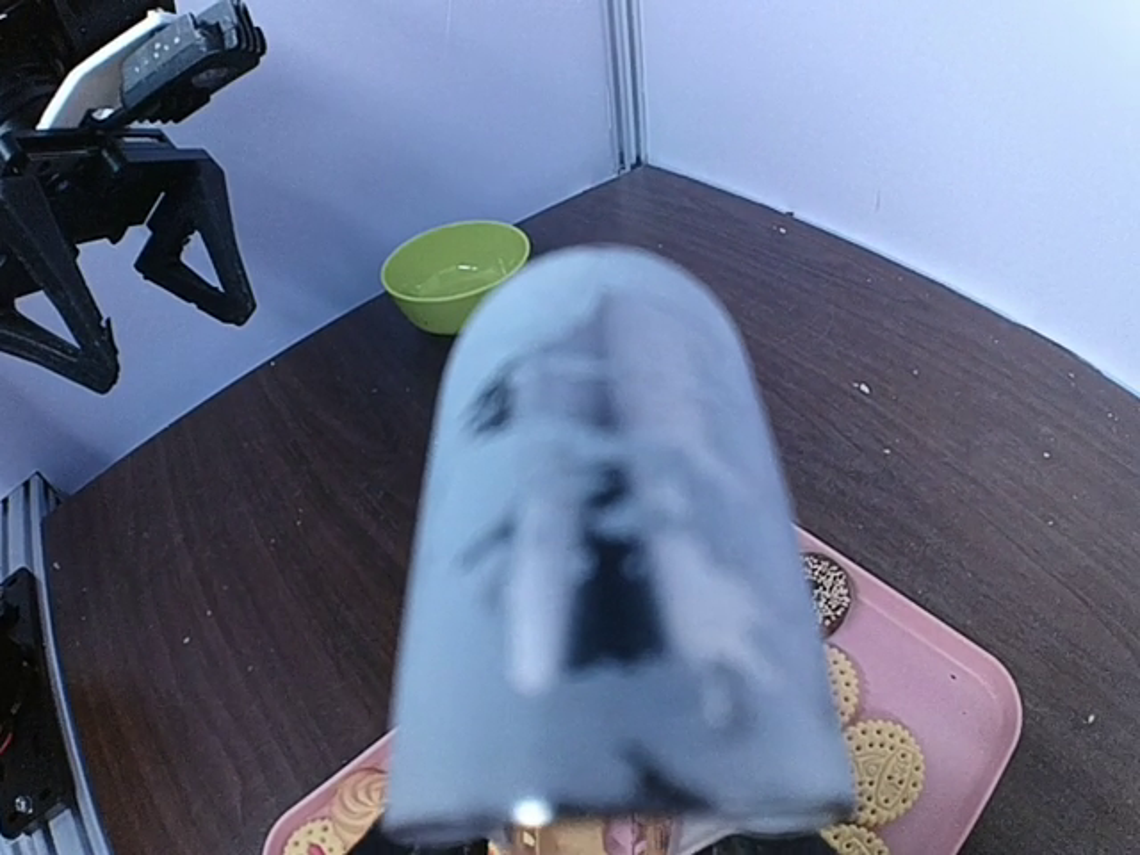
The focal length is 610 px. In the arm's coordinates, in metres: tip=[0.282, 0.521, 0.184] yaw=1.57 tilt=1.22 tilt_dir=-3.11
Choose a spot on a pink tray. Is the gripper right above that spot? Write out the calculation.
Pink tray: pixel (928, 677)
Spot straight below the gripper: (624, 844)
Error right in the picture ≈ 0.148 m
Error up in the picture ≈ 0.057 m
Picture right, in the arm's axes = (cos(yaw), sin(yaw)) = (cos(1.57), sin(1.57)) = (0.001, 1.000)
Picture up, in the arm's axes = (-sin(yaw), cos(yaw)) = (-1.000, 0.001)
Move = error right × picture right + error up × picture up = 0.148 × (0.001, 1.000) + 0.057 × (-1.000, 0.001) = (-0.057, 0.148) m
Target = tip + move = (0.282, 0.521) + (-0.057, 0.148) = (0.225, 0.669) m
Length of the move = √((-0.057)² + 0.148²) = 0.159 m
Lined up (within 0.02 m)? 0.159 ≥ 0.02, so no
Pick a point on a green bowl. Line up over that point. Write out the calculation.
Green bowl: pixel (437, 276)
Spot straight below the gripper: (624, 844)
Error right in the picture ≈ -0.129 m
Error up in the picture ≈ 0.391 m
Picture right, in the arm's axes = (cos(yaw), sin(yaw)) = (cos(1.57), sin(1.57)) = (0.001, 1.000)
Picture up, in the arm's axes = (-sin(yaw), cos(yaw)) = (-1.000, 0.001)
Move = error right × picture right + error up × picture up = -0.129 × (0.001, 1.000) + 0.391 × (-1.000, 0.001) = (-0.391, -0.129) m
Target = tip + move = (0.282, 0.521) + (-0.391, -0.129) = (-0.109, 0.392) m
Length of the move = √((-0.391)² + (-0.129)²) = 0.412 m
Lined up before moving (within 0.02 m)? 0.412 ≥ 0.02, so no
